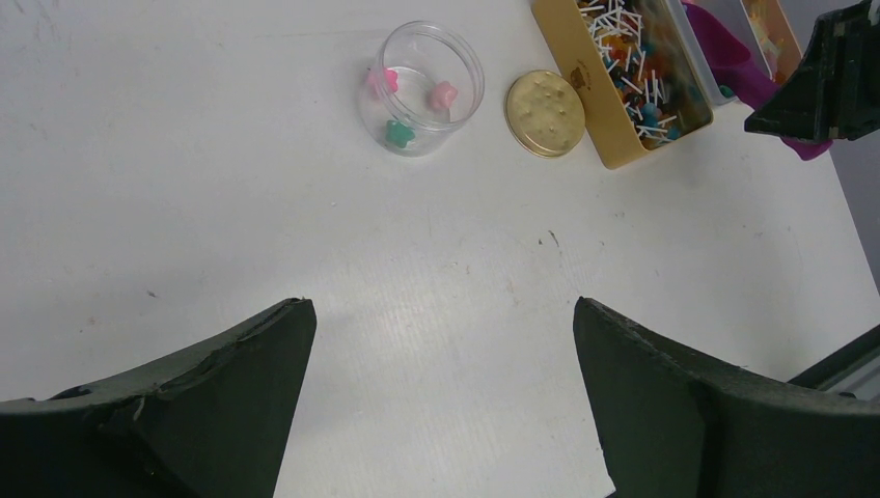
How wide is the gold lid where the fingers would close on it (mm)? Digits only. 82
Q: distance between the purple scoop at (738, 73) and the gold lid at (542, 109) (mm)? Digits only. 204
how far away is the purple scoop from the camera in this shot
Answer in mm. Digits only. 439
